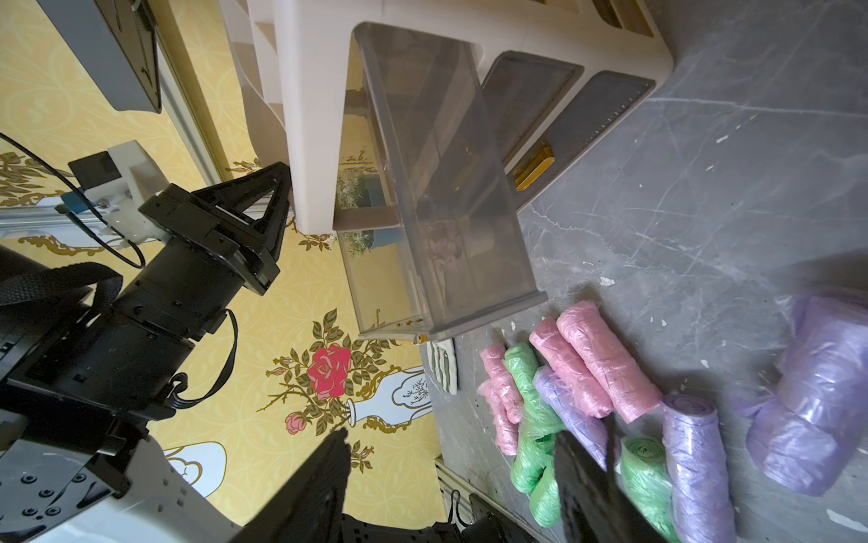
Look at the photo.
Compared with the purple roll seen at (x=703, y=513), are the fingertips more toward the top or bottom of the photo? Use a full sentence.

The fingertips are closer to the top edge than the purple roll seen at (x=703, y=513).

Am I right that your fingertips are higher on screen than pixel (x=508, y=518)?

Yes.

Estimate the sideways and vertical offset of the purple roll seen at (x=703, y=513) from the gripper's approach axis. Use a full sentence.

Aligning the claw with the purple roll seen at (x=703, y=513) in the end effector's frame takes 183 millimeters right and 151 millimeters down.

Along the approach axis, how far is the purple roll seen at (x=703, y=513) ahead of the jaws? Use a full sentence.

Along the tool axis, the purple roll seen at (x=703, y=513) sits beyond the tool tip by 61 millimeters.

